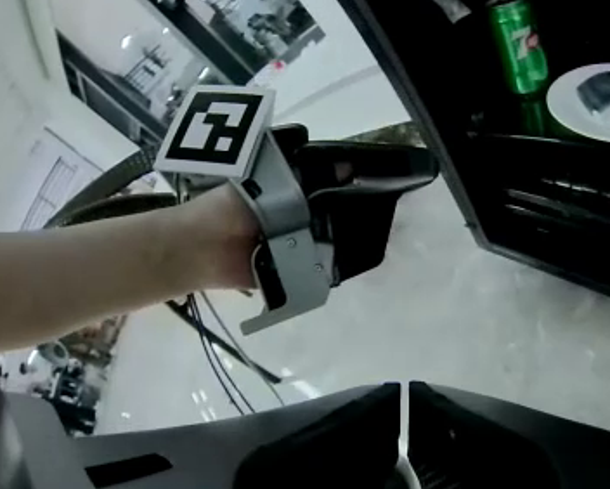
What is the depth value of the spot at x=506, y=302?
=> It's about 0.336 metres away.
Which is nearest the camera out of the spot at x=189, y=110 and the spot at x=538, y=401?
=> The spot at x=189, y=110 is closer to the camera.
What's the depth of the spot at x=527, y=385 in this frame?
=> Somewhere near 0.255 metres.
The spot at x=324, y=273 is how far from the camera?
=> Somewhere near 0.159 metres.
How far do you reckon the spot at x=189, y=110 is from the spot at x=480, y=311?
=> I get 0.463 metres.
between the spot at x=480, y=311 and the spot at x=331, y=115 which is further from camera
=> That would be the spot at x=331, y=115.
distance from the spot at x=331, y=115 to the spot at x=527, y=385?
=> Approximately 0.885 metres.
